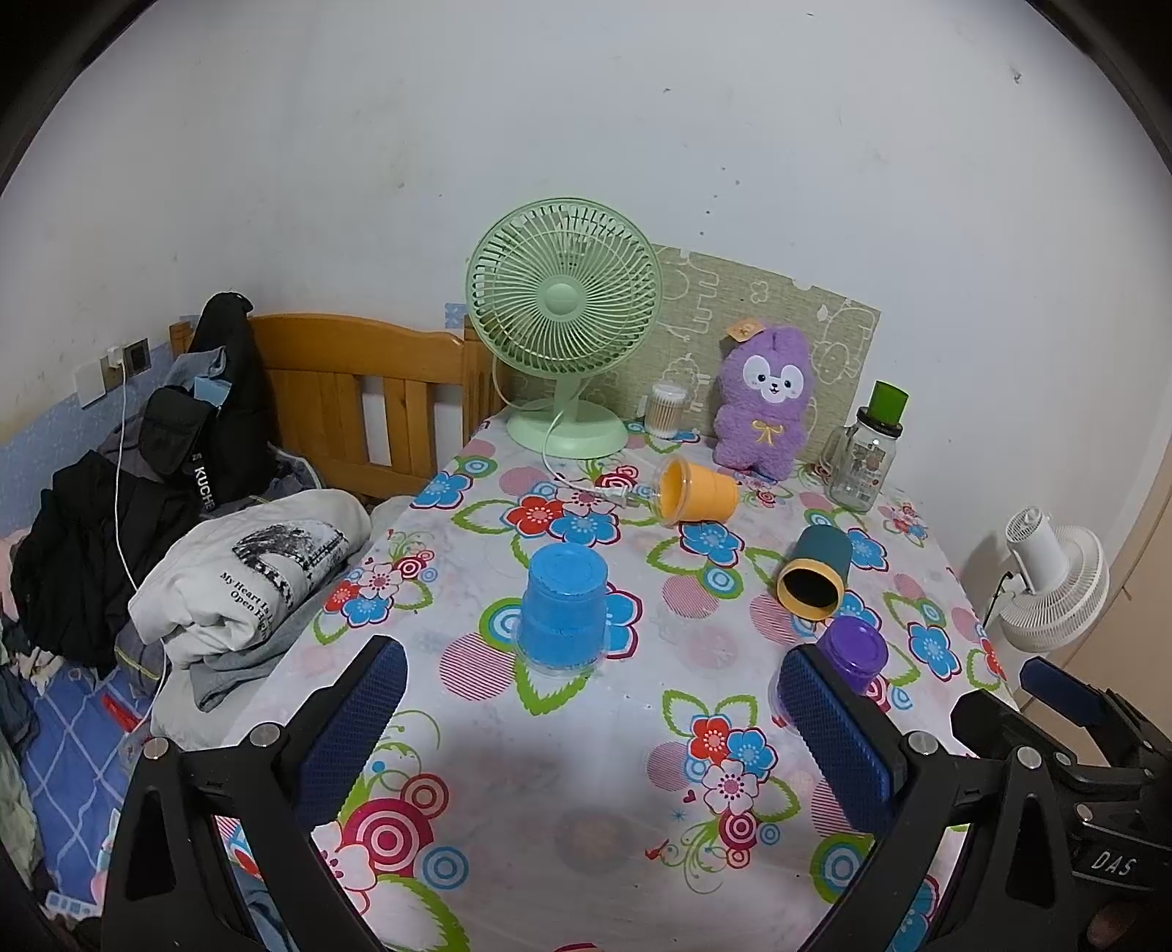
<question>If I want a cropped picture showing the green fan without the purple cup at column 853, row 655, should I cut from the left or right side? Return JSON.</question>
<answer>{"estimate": "right"}</answer>
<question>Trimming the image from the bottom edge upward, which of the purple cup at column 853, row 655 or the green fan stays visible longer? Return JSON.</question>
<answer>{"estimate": "the green fan"}</answer>
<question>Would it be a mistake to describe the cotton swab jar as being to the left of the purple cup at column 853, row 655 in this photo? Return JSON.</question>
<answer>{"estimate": "no"}</answer>
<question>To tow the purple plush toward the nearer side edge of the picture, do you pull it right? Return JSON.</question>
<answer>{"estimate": "yes"}</answer>
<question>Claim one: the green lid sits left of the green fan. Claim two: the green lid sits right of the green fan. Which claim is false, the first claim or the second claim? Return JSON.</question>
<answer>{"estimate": "the first claim"}</answer>
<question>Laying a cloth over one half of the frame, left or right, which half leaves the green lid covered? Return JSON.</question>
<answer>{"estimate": "right"}</answer>
